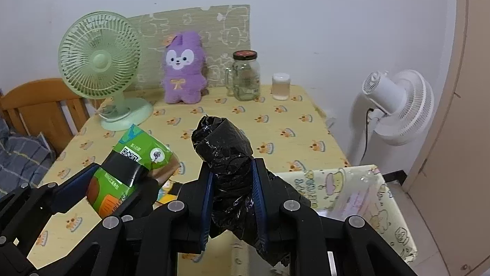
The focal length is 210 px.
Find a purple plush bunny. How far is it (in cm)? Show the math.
Location: (185, 82)
Edge pixels: (163, 67), (202, 67)
Size in the image = 202 − 163 = 39 px
Actual size ≈ 11.9 cm
Distance = focal length × actual size ÷ size in the image = 210 × 11.9 ÷ 39 = 64.1 cm
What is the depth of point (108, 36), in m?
0.403
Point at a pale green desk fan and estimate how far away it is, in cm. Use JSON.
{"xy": [100, 52], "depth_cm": 39.5}
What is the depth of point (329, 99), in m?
0.781
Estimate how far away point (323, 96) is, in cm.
77.5
